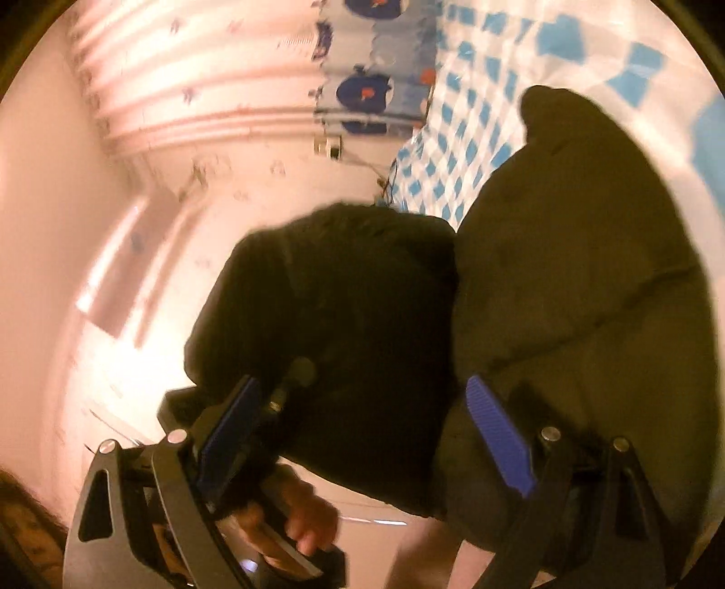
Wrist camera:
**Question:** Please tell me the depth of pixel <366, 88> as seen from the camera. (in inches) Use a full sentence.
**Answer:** Pixel <366, 88> appears at a camera distance of 36.6 in.

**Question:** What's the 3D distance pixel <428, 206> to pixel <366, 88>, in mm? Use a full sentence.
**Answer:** Going straight from pixel <428, 206> to pixel <366, 88> covers 624 mm.

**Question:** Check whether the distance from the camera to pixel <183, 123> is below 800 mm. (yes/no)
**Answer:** No.

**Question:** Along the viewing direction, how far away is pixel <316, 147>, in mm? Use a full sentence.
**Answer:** The distance from the camera to pixel <316, 147> is 1380 mm.

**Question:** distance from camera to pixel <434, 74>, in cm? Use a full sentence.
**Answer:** The z-distance from the camera to pixel <434, 74> is 79.1 cm.

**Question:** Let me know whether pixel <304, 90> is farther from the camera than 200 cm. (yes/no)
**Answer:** No.

